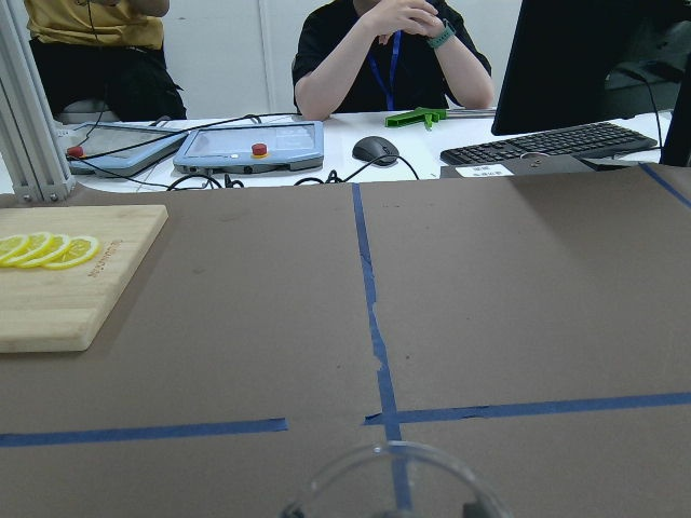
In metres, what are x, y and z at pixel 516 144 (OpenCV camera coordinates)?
(0.351, -0.234, 1.032)

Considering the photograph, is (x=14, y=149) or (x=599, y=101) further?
(x=599, y=101)

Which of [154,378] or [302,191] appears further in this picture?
[302,191]

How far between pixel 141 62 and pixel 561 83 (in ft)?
4.150

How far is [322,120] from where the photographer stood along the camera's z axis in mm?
1266

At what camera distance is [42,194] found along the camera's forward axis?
62.9cm

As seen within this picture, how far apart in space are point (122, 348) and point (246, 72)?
7.352 feet

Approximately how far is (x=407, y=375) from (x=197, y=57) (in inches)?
92.59

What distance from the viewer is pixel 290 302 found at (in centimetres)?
45.8

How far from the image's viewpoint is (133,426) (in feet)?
1.124

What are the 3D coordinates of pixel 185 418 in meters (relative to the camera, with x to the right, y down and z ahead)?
(-0.113, 0.112, 0.348)

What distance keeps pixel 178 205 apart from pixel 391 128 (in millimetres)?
686

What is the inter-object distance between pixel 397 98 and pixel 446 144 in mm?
294

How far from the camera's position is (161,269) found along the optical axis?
0.510m

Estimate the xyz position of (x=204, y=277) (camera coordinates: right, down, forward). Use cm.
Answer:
(-14.1, 2.1, 49.5)

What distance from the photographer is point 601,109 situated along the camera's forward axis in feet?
2.488

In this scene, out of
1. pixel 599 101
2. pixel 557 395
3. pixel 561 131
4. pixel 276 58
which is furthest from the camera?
pixel 276 58

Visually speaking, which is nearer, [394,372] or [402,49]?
[394,372]

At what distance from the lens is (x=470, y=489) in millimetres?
296

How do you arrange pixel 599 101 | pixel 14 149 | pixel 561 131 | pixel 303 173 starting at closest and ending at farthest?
pixel 14 149 < pixel 599 101 < pixel 303 173 < pixel 561 131

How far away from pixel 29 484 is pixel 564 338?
39.4 centimetres

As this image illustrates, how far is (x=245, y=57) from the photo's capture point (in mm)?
2374

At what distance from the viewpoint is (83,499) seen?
0.298 metres
